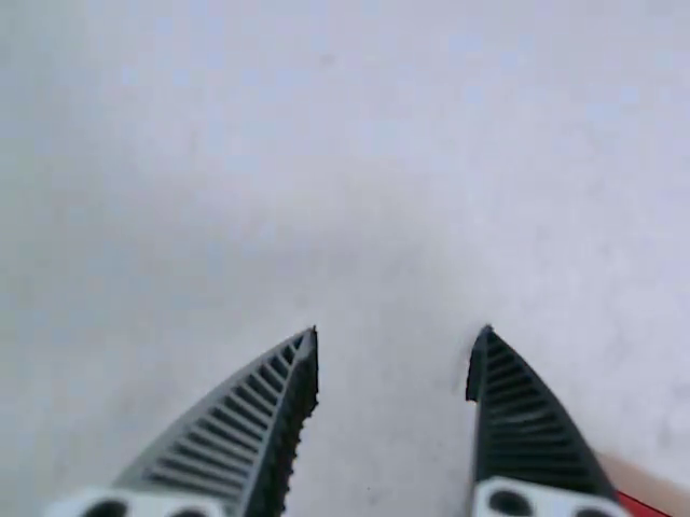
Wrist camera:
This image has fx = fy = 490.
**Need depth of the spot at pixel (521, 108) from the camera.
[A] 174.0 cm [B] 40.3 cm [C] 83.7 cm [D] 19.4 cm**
[D] 19.4 cm

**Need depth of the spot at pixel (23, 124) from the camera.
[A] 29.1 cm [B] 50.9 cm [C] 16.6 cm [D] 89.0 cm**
[C] 16.6 cm

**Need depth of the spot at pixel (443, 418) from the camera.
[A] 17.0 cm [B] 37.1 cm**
[A] 17.0 cm

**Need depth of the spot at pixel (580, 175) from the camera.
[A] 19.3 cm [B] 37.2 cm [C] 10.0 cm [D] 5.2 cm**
[A] 19.3 cm

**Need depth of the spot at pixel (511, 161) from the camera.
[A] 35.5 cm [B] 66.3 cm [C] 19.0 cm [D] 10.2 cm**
[C] 19.0 cm

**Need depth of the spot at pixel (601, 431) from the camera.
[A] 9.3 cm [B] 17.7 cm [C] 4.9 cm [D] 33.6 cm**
[B] 17.7 cm

